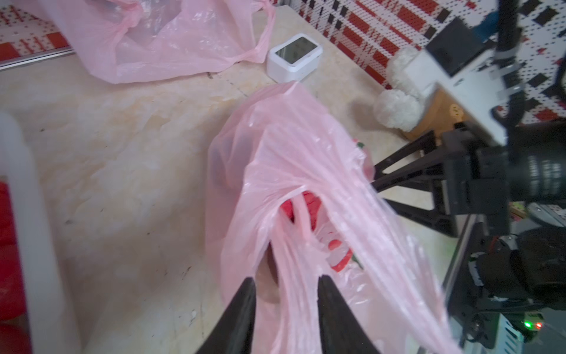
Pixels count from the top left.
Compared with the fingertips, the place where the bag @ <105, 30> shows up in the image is higher.
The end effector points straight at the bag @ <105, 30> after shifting 10.0 in left and 5.2 in up.
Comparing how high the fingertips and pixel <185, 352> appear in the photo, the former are higher.
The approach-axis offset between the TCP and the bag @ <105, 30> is 10.8 in.
